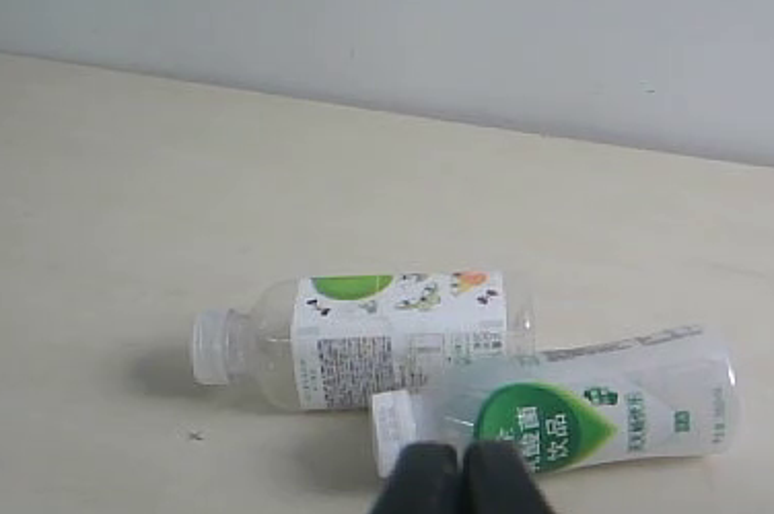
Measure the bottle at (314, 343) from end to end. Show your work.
Physical size ~ 18.3 cm
Edges: (191, 349), (533, 333)
Size in pixels = sqrt((533 - 191)**2 + (349 - 333)**2) = 342 px
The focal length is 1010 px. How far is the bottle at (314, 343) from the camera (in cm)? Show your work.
Distance from the camera = focal length * physical size / size in pixels = 1010 * 18.3 / 342 = 54.0 cm
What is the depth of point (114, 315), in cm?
63.9
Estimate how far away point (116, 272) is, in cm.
67.7
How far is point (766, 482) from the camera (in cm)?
51.4
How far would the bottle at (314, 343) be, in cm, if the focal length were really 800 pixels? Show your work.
Distance from the camera = focal length * physical size / size in pixels = 800 * 18.3 / 342 = 42.8 cm
